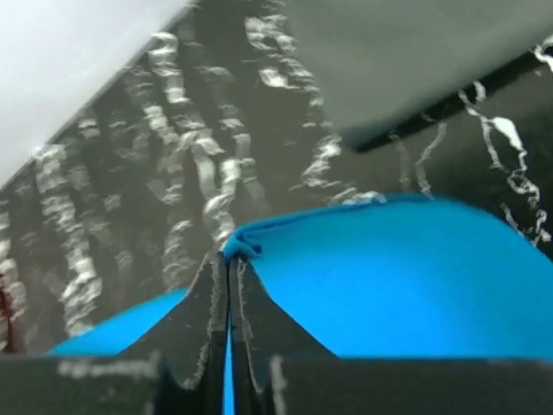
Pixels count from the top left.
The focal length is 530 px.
The camera is separated from the blue t-shirt seen at (403, 275) by 12.1 in.
The surface at (63, 172) sits 23.9 in from the camera.
The camera is separated from the surface at (47, 43) by 19.5 in.
From where the picture was taken, the surface at (467, 264) is about 12.3 in away.
Measured from the camera, the surface at (134, 97) is 21.8 in away.
Of the surface at (228, 304) and the surface at (185, 161), the one farther from the camera is the surface at (185, 161).
The camera's distance to the surface at (354, 188) comes out to 15.9 in.
